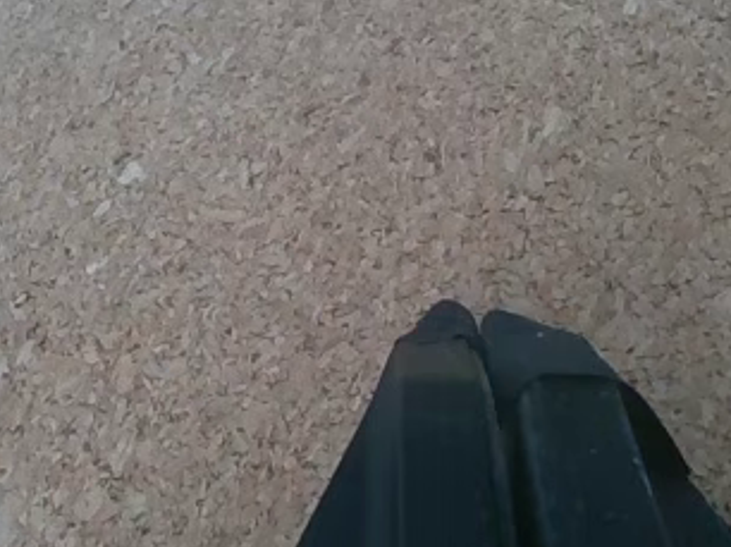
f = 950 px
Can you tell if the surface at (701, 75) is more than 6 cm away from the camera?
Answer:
yes
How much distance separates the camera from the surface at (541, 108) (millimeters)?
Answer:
approximately 128 mm
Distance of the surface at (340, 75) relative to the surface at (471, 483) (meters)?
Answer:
approximately 0.086 m
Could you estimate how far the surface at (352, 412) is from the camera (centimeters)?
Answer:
approximately 10.8 cm
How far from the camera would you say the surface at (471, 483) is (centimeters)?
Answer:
approximately 6.9 cm
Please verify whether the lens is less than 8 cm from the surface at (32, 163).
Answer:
no
